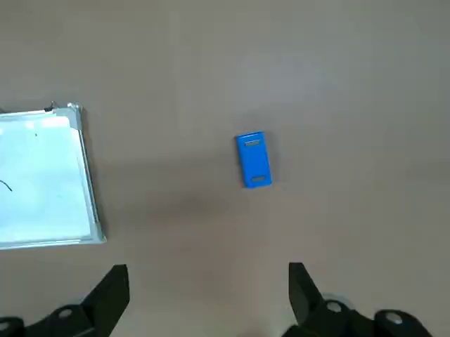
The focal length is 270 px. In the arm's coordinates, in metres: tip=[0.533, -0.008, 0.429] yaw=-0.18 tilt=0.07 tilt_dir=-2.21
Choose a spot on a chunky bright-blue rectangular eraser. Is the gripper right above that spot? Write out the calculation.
Chunky bright-blue rectangular eraser: pixel (252, 149)
Where the gripper would land: (228, 160)
Offset right in the picture ≈ 0.047 m
Offset up in the picture ≈ 0.027 m
Picture right, in the arm's axes = (cos(yaw), sin(yaw)) = (cos(-0.18), sin(-0.18)) = (0.984, -0.179)
Picture up, in the arm's axes = (-sin(yaw), cos(yaw)) = (0.179, 0.984)
Move = offset right * picture right + offset up * picture up = 0.047 * (0.984, -0.179) + 0.027 * (0.179, 0.984) = (0.051, 0.018) m
Goal = tip + move = (0.533, -0.008) + (0.051, 0.018) = (0.584, 0.010) m
Length of the move = sqrt(0.051^2 + 0.018^2) = 0.054 m
Lined up (within 0.02 m)? 0.054 >= 0.02, so no
